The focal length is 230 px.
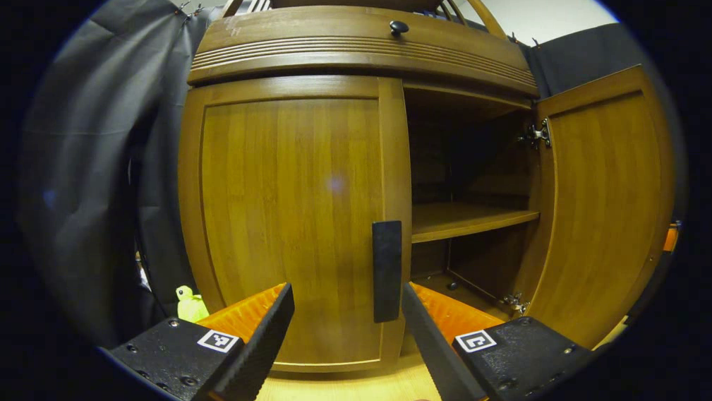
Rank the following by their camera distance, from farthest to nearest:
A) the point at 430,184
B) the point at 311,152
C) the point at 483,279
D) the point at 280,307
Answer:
the point at 430,184 → the point at 483,279 → the point at 311,152 → the point at 280,307

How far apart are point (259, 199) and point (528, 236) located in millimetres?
453

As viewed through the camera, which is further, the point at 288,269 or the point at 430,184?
the point at 430,184

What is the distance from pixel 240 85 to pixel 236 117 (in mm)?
46

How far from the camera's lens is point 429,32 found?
0.746 ft

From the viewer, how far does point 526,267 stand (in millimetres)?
332

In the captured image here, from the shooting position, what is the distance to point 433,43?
0.751 feet

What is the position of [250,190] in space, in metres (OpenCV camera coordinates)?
(-0.111, -0.010, 0.220)

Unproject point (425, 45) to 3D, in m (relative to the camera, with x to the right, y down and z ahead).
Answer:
(0.098, -0.236, 0.228)

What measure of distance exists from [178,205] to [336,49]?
64.1cm

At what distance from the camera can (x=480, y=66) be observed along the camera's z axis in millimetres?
240

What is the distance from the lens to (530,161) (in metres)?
0.31

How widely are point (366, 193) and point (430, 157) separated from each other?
1.417 ft

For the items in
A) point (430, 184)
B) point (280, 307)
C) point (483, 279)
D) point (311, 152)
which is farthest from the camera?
point (430, 184)

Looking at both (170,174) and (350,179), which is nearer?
(350,179)

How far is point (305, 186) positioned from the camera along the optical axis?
0.23 m

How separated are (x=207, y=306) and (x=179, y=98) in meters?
0.69

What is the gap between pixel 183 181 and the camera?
197mm

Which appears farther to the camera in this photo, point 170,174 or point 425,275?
point 425,275

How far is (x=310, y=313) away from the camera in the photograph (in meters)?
0.25

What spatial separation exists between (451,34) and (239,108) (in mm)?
331

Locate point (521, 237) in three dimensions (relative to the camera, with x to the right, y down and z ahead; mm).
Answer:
(328, 91, 355)

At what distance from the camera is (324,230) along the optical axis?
23.9 cm
